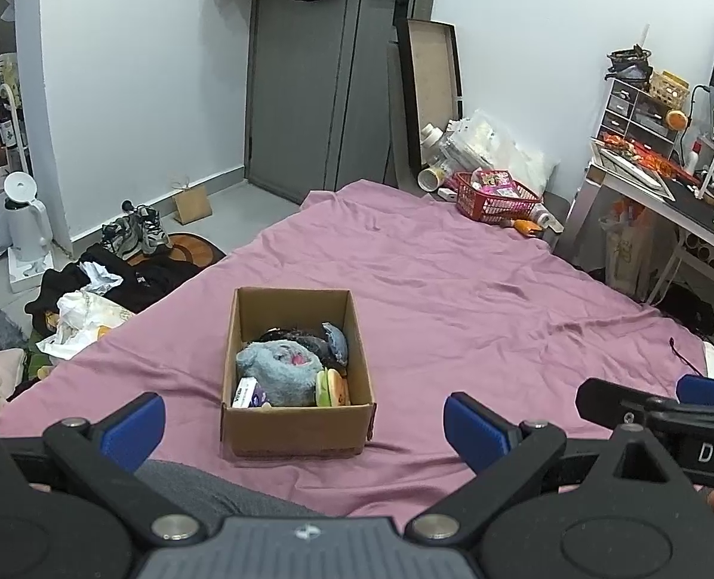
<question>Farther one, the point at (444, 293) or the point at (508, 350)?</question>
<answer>the point at (444, 293)</answer>
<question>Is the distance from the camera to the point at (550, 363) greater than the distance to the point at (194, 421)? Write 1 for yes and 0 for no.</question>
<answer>1</answer>
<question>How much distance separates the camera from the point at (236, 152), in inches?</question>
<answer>about 72.9 inches</answer>
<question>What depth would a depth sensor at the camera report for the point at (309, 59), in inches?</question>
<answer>about 59.4 inches</answer>
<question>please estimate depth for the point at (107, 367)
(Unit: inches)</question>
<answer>about 19.8 inches</answer>
